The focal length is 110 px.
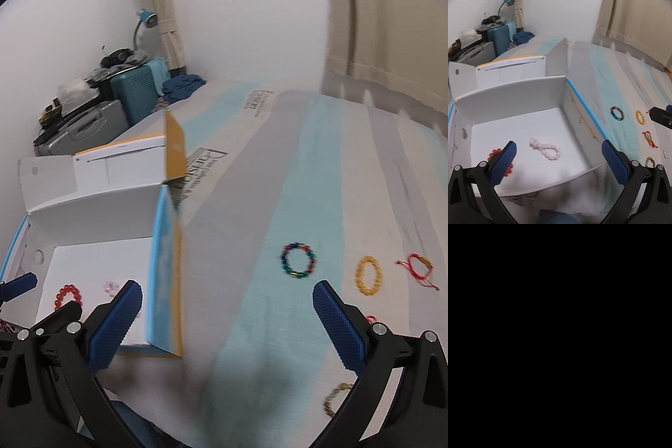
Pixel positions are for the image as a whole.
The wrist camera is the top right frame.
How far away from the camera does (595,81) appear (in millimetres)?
518

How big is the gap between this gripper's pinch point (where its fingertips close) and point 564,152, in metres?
0.150

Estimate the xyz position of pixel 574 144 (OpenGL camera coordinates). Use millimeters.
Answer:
(41, -88, -281)

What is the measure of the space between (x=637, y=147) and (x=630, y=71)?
722mm

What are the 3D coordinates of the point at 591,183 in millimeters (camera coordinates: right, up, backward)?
(82, -180, -216)

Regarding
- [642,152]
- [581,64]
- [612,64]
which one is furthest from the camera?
[612,64]

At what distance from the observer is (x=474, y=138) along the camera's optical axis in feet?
0.800

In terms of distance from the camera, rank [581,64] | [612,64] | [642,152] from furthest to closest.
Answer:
[612,64], [581,64], [642,152]

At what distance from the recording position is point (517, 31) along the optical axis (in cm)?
87.0

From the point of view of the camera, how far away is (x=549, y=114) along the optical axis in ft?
1.109

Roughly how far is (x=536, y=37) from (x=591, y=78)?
84.2 centimetres

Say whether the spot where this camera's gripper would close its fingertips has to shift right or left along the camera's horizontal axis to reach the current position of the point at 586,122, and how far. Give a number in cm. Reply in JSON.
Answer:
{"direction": "right", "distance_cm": 5.9}

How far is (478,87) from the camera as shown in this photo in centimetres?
37.4

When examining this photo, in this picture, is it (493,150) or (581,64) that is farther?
(581,64)

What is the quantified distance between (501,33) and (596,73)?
88.9 cm

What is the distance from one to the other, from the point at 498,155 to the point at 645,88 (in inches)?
34.96

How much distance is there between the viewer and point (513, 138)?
10.63 inches

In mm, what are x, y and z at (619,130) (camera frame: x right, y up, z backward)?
(208, -62, -326)

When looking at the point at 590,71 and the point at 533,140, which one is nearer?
the point at 533,140

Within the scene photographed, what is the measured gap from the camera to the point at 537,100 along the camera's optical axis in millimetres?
305

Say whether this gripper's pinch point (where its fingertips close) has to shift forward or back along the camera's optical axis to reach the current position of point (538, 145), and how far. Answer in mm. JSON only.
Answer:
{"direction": "forward", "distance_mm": 121}

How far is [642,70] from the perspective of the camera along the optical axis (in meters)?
0.799

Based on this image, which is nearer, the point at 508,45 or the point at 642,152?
the point at 642,152

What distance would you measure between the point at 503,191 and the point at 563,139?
0.719 ft

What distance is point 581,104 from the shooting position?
0.231m

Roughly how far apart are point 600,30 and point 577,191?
123.1 centimetres

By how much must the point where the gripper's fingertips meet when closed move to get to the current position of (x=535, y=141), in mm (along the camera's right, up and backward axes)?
(-61, -38, -125)
